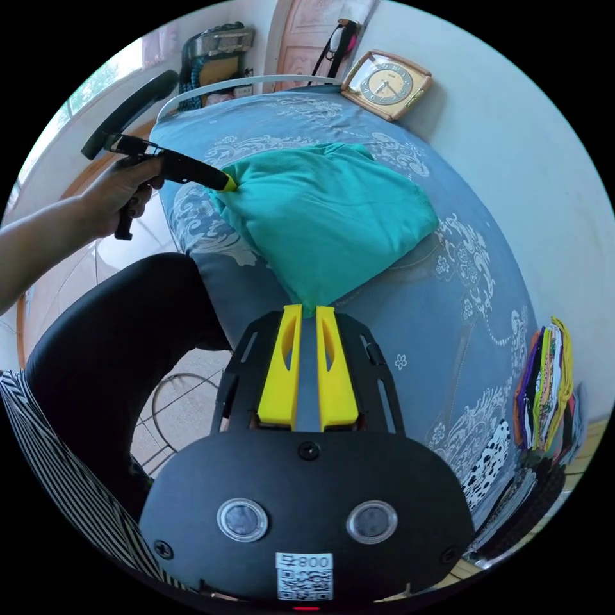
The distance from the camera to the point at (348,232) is 0.337 metres.
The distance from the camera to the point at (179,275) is 0.286 metres.
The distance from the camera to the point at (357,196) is 0.383 metres.
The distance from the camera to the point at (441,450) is 0.321 metres.
